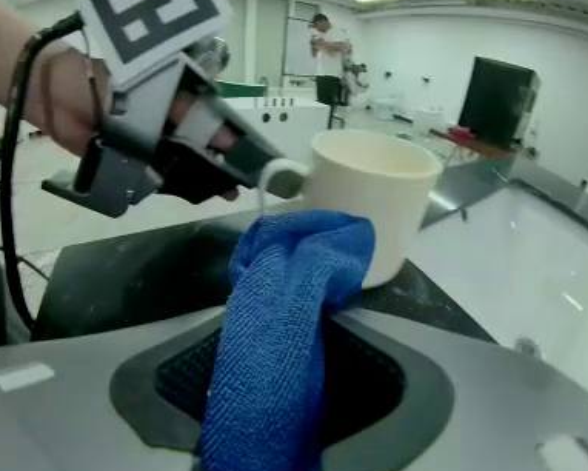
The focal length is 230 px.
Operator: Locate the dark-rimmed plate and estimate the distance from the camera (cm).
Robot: This image doesn't seem to have a dark-rimmed plate in it.
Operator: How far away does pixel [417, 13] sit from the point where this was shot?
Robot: about 307.3cm
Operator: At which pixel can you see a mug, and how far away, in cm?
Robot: [374, 196], 11.9cm
